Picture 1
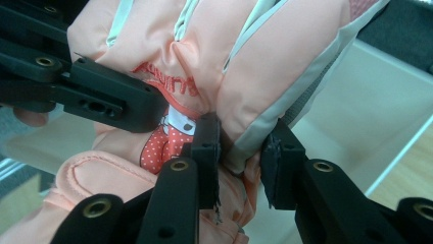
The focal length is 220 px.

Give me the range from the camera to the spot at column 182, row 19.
3.8in
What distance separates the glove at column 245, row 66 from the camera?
3.6in
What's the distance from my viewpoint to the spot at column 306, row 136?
11.9in
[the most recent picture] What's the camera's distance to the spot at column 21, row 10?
3.7in
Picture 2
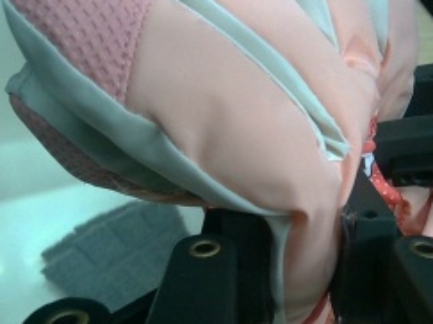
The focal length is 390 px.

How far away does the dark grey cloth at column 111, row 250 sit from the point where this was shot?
10.9in
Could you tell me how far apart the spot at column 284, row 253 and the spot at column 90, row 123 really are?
1.9in
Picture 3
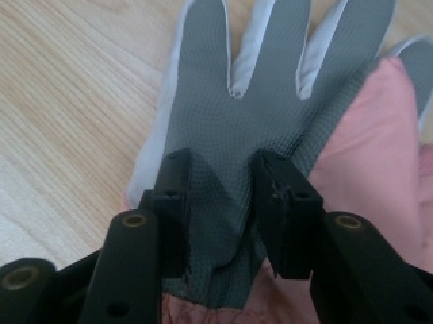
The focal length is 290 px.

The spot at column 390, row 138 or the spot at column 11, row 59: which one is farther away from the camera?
the spot at column 11, row 59
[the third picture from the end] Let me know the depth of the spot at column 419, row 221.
2.1in
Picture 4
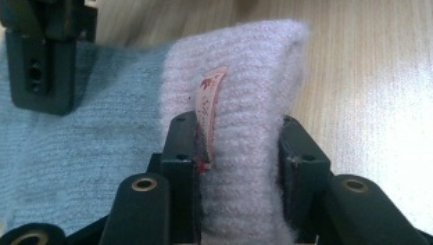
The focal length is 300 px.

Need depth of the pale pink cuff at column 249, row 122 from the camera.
3.5in
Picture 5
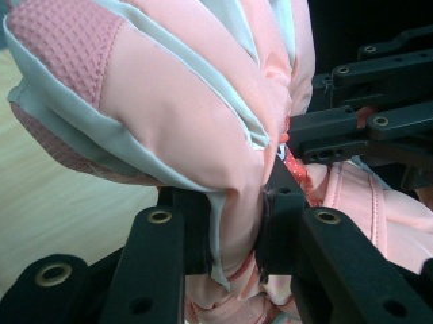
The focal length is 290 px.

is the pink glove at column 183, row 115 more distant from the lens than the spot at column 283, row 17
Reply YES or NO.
NO
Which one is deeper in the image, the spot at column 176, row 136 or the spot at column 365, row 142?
the spot at column 365, row 142
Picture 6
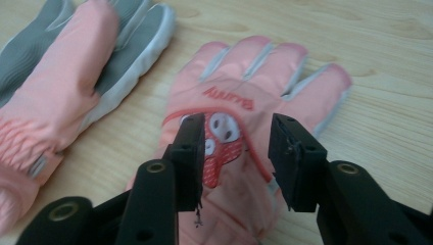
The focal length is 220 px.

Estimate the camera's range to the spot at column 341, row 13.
8.5in
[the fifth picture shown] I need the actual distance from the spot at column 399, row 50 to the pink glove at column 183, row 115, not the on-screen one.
5.5in
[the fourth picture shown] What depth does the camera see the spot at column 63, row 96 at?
4.7in
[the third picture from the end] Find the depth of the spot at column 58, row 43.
4.6in
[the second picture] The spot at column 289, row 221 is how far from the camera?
3.2in
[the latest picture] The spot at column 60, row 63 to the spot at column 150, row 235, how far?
5.4in
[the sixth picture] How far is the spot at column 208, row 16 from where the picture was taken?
8.4in
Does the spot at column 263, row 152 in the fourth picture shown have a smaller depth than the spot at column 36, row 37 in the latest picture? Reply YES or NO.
YES
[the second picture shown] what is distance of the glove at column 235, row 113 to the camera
2.9in
